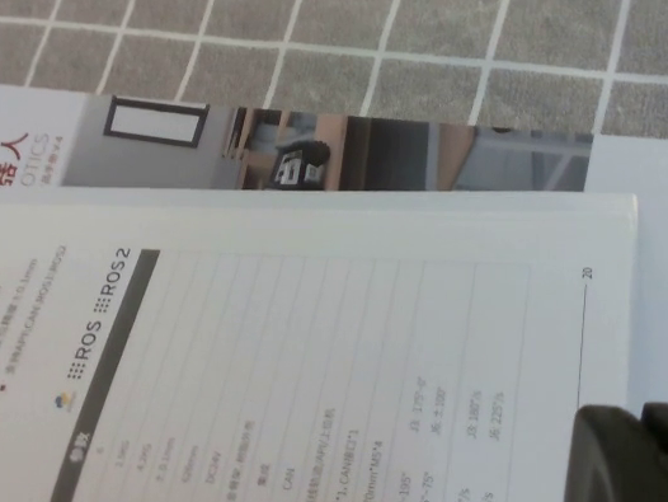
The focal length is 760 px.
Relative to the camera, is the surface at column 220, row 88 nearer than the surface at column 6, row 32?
Yep.
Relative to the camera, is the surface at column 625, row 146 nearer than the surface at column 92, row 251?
Yep.
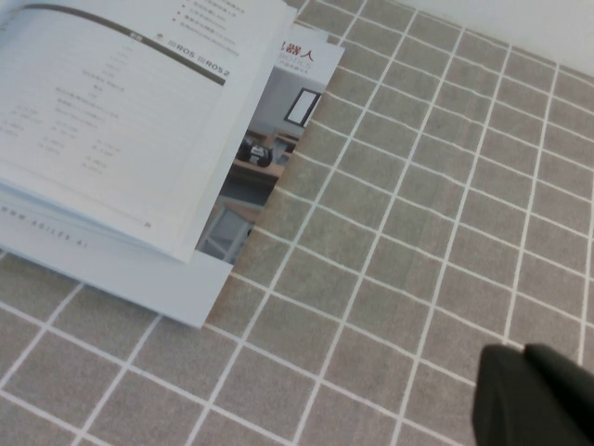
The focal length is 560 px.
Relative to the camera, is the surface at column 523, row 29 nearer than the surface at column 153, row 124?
Nope.
